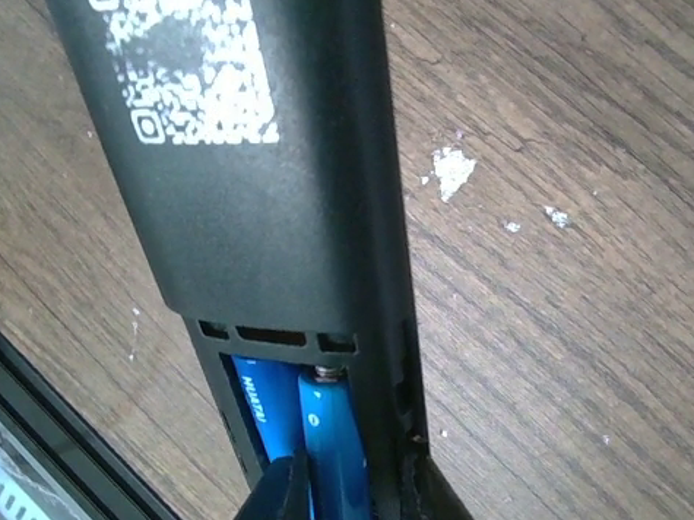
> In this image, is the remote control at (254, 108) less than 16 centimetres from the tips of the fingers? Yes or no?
Yes
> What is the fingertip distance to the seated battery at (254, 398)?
2.6 centimetres
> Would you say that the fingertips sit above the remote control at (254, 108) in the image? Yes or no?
No
